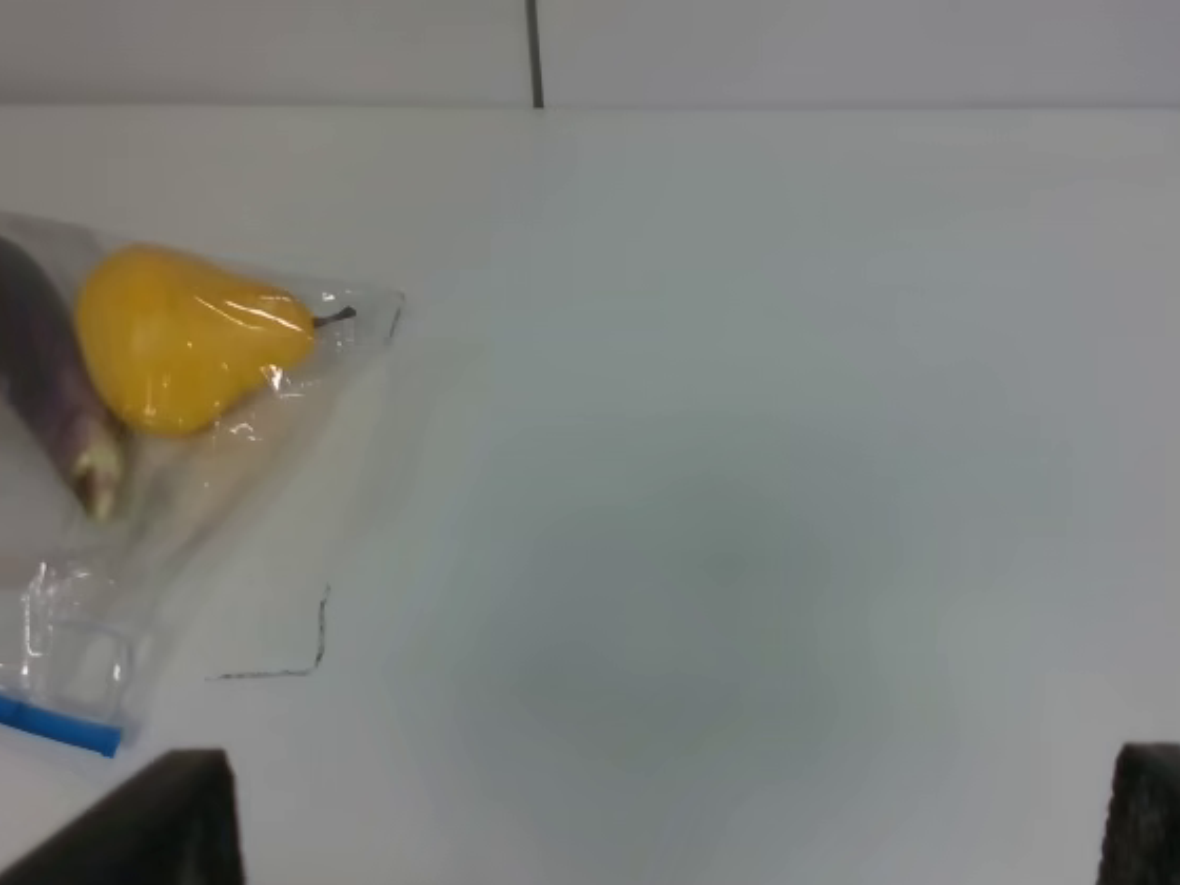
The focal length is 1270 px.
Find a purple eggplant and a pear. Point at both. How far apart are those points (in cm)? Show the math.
Purple eggplant: at (9, 315), depth ≈ 54.3 cm
Pear: at (184, 336), depth ≈ 51.3 cm
Offset across the image ≈ 8.5 cm
Depth offset = 54.3 - 51.3 = 3.0 cm
Total distance = sqrt(offset across the image^2 + depth offset^2) = sqrt(8.5^2 + 3.0^2) = 9.0 cm
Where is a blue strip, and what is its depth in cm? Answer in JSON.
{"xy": [28, 717], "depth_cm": 45.2}
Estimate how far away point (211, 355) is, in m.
0.521
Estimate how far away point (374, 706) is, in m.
0.449
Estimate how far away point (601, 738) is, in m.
0.436
